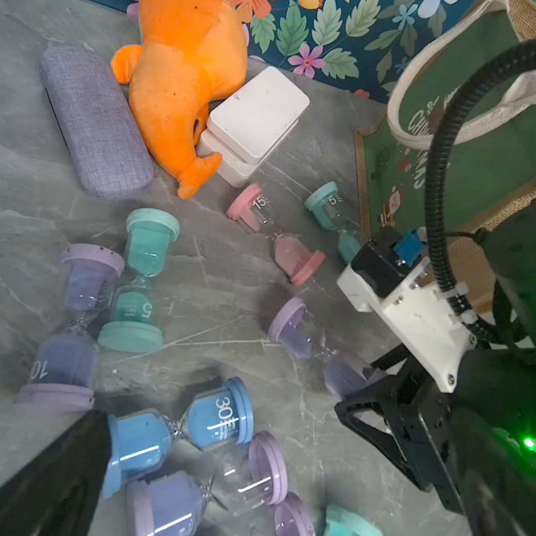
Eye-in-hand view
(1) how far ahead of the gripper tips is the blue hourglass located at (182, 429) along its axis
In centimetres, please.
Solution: 9.7 cm
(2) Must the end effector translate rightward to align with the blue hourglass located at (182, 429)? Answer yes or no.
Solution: no
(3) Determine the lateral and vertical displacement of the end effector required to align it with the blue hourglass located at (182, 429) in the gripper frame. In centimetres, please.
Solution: 7.2 cm to the left, 14.0 cm down
